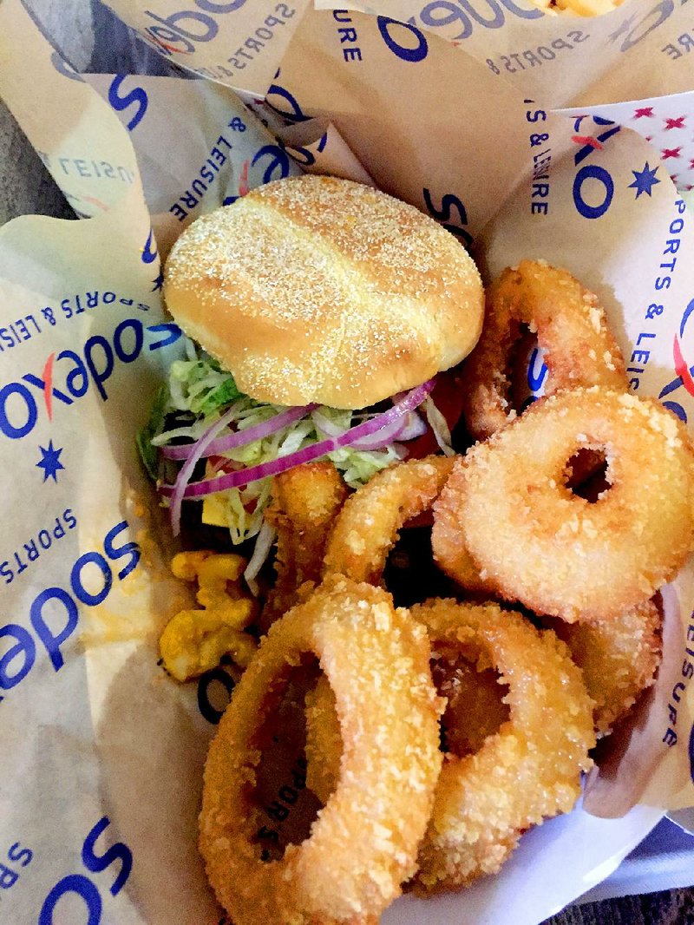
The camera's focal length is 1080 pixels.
Q: Work out how far the sliced red onion at (305, 451) is from the breaded onion ring at (512, 753). Round it.
A: 12 centimetres
Q: More than 20 centimetres between the camera and the breaded onion ring at (512, 753)?
A: Yep
Q: Find the real distance, not the image one, between the cornmeal dusted bun at (324, 292) and the surface at (21, 393). Round it.
A: 10 centimetres
Q: How far away does the sliced red onion at (305, 451) sit from the point where this was shot? Round it.
A: 38 centimetres
Q: For this image, determine the depth of the cornmeal dusted bun. Round it.
A: 36 centimetres
Q: Give an estimate of the distance between the surface at (47, 766) and the surface at (92, 331). Round it.
A: 14 centimetres
